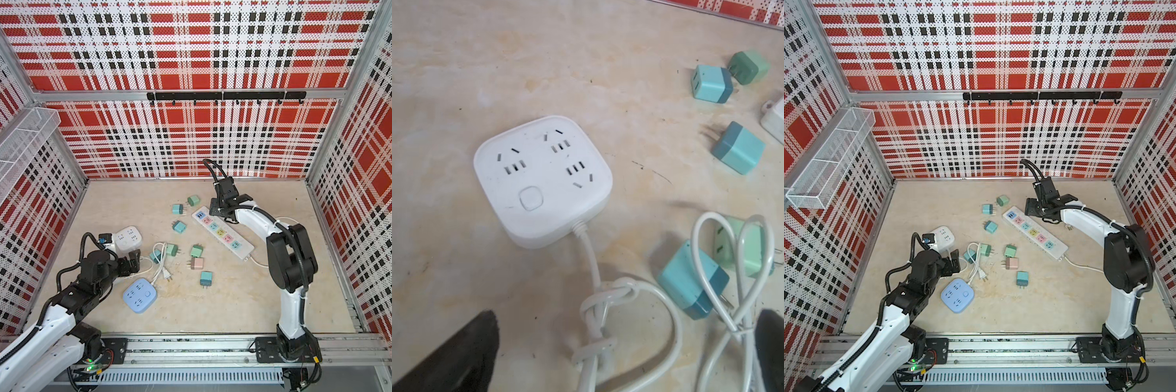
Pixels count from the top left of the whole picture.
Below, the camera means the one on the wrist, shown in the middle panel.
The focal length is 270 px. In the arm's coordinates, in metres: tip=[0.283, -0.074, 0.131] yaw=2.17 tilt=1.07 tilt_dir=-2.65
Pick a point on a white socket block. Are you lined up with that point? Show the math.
White socket block: at (541, 180)
Where the gripper would land, going straight down: (595, 347)
Gap right in the image: about -0.051 m
Gap up in the image: about 0.109 m
Image right, in the arm's axes = (cos(yaw), sin(yaw)) = (cos(2.17), sin(2.17)) = (-0.564, 0.826)
Image up, in the arm's axes = (-sin(yaw), cos(yaw)) = (-0.826, -0.564)
Move = gap right * image right + gap up * image up = -0.051 * (-0.564, 0.826) + 0.109 * (-0.826, -0.564) = (-0.061, -0.104) m
Target = tip + move = (0.283, -0.074) + (-0.061, -0.104) = (0.222, -0.178) m
Length of the move = sqrt((-0.061)^2 + (-0.104)^2) = 0.121 m
Lined up (within 0.02 m)? 0.121 >= 0.02, so no
